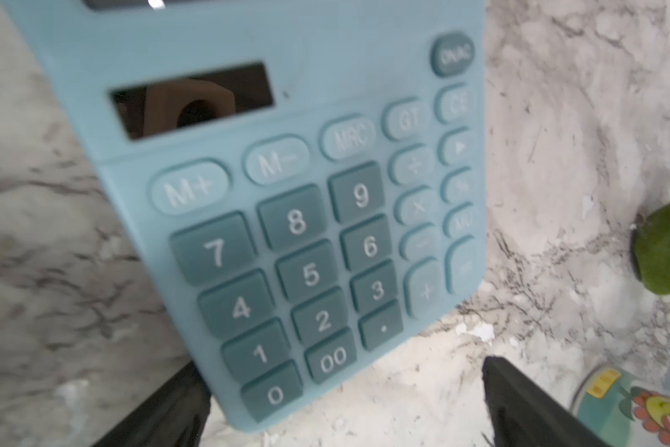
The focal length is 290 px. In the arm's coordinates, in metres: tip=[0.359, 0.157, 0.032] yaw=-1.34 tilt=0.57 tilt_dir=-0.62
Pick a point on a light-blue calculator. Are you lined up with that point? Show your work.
Light-blue calculator: at (284, 225)
Spot straight below the gripper: (318, 344)
Gap right in the picture ≈ -0.021 m
Gap up in the picture ≈ 0.050 m
Picture right, in the arm's axes = (cos(yaw), sin(yaw)) = (cos(-1.34), sin(-1.34)) = (0.229, -0.973)
Picture up, in the arm's axes = (-sin(yaw), cos(yaw)) = (0.973, 0.229)
Move = gap right × picture right + gap up × picture up = -0.021 × (0.229, -0.973) + 0.050 × (0.973, 0.229) = (0.044, 0.032) m
Target = tip + move = (0.359, 0.157) + (0.044, 0.032) = (0.403, 0.189) m
Length of the move = √(0.044² + 0.032²) = 0.054 m
Lined up (within 0.02 m)? 0.054 ≥ 0.02, so no
